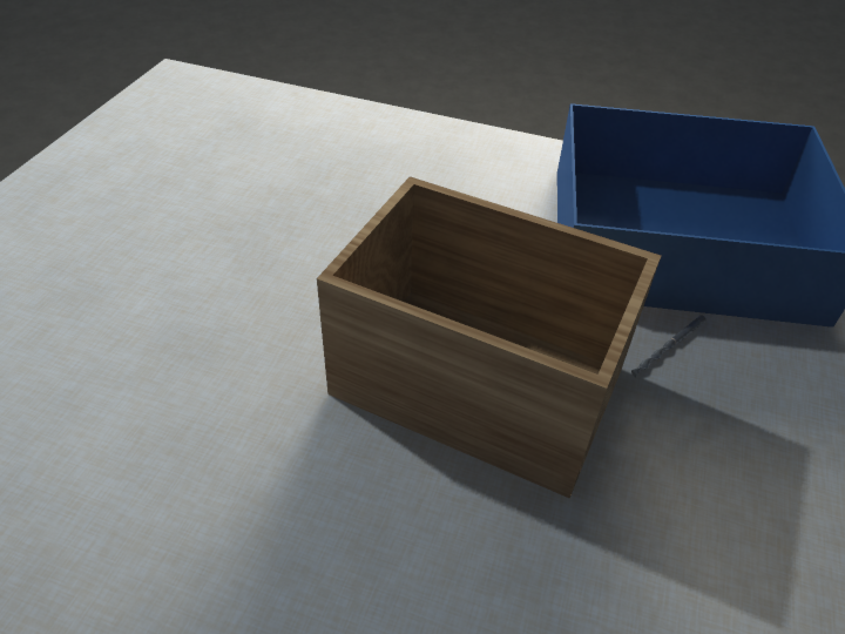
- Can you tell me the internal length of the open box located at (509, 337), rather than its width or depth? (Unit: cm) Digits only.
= 14
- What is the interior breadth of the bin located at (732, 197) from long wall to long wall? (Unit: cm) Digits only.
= 15
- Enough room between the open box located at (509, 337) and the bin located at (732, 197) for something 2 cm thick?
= yes
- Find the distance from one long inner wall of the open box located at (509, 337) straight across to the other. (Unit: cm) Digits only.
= 9
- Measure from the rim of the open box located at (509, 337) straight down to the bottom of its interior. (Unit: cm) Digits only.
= 9
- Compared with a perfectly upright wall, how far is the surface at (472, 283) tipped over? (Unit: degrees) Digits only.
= 0
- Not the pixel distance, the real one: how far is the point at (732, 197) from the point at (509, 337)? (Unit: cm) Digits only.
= 26
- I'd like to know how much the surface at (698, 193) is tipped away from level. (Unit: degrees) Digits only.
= 0
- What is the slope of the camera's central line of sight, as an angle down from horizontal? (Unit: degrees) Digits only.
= 45
